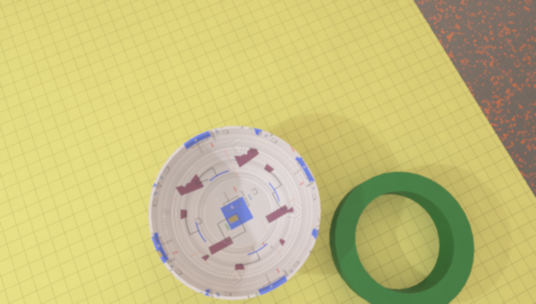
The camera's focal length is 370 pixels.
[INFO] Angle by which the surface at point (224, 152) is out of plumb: 38°
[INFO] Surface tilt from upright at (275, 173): 41°
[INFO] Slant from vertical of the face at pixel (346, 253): 90°
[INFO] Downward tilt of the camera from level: 77°
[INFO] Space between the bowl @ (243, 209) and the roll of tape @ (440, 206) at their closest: 0.023m
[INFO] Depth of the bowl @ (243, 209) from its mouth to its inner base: 0.043m
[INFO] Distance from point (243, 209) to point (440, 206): 0.156m
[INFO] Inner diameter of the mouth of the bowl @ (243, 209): 0.118m
